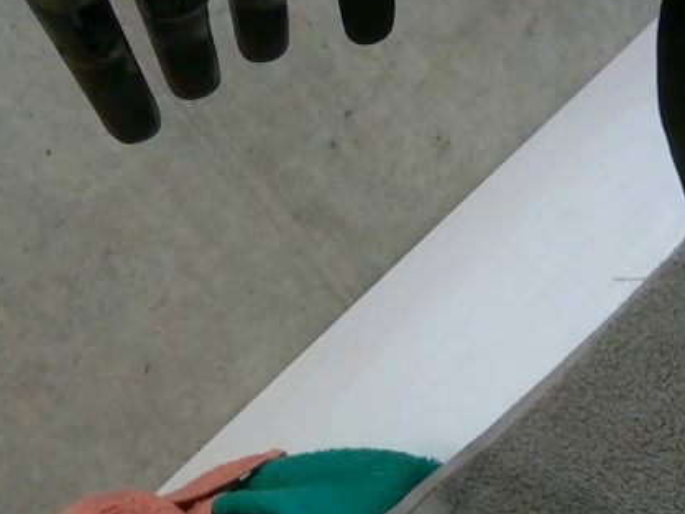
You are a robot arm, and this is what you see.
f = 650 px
Operator: If I'm looking through this camera, how far away is point 367,234? Roughly is fine. Tell me briefly.
Robot: From the lens, point 367,234 is about 747 mm away.
Operator: Point 18,173 vs point 611,38: is the first one nearer the camera? Answer yes or no.
Robot: Yes.
Operator: Estimate the distance between the camera and point 337,279. Roughly is fine. Use a full sentence.
Robot: The distance from the camera to point 337,279 comes out to 733 mm.
Operator: Find the distance between point 513,332 and point 232,309. Roughly is fine. Tell me briefly.
Robot: The distance separating point 513,332 and point 232,309 is roughly 354 mm.
Operator: How much more remote from the camera is point 232,309 than point 513,332? Roughly is fine. Use a full sentence.
Robot: Point 232,309 is more remote from the camera than point 513,332 by 268 mm.
